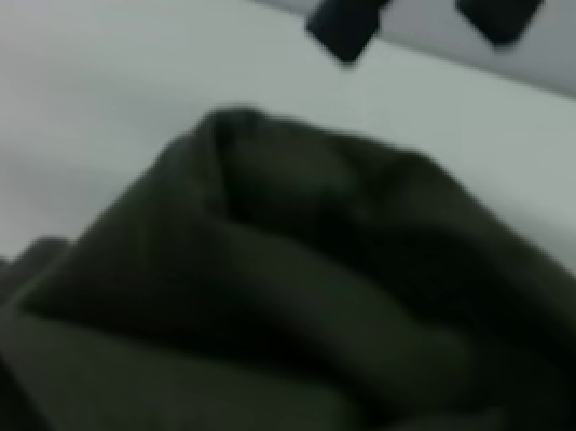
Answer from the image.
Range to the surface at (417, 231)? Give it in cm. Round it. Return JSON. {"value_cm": 34}
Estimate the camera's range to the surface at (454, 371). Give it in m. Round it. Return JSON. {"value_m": 0.35}
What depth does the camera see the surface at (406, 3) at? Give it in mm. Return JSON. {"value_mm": 830}
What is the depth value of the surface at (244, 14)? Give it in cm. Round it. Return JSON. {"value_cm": 82}
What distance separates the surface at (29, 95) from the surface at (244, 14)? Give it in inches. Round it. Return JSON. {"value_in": 9}
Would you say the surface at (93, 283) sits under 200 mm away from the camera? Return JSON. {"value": false}
